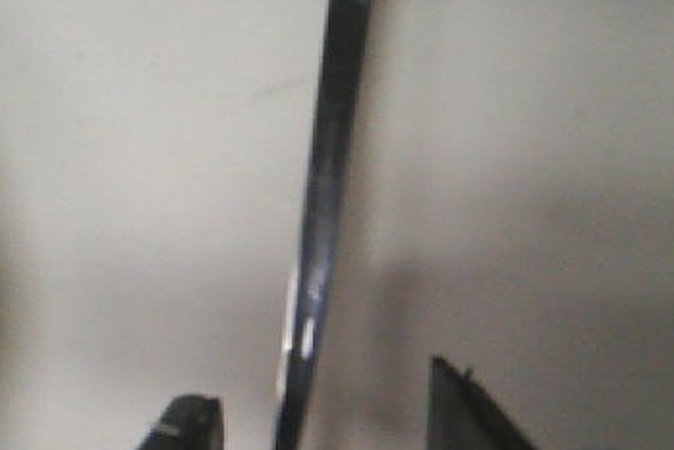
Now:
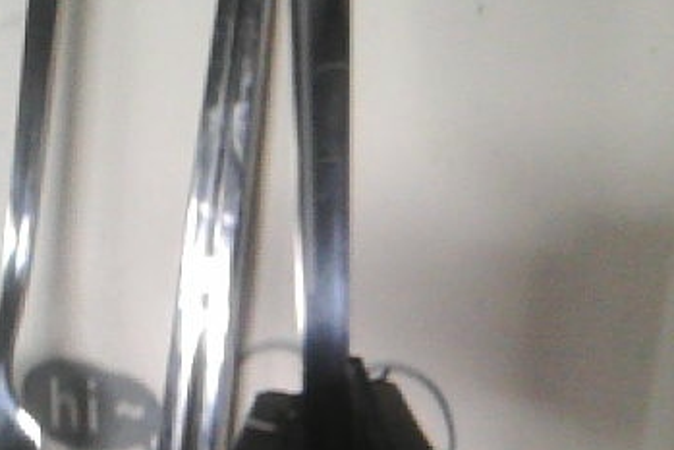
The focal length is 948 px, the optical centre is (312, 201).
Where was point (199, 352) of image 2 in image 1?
out of view
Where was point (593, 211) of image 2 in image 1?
out of view
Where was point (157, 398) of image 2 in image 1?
out of view
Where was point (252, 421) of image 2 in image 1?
on the gripper
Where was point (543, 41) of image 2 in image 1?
out of view
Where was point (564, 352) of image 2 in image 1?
out of view
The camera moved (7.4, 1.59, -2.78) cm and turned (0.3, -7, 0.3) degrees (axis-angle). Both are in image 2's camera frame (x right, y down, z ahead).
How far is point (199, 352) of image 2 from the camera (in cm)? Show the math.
Same point in image 1: out of view, so can't triangulate
Depth ≈ 18.5 cm
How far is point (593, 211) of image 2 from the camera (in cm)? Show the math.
Same point in image 1: out of view, so can't triangulate
Depth ≈ 16.1 cm
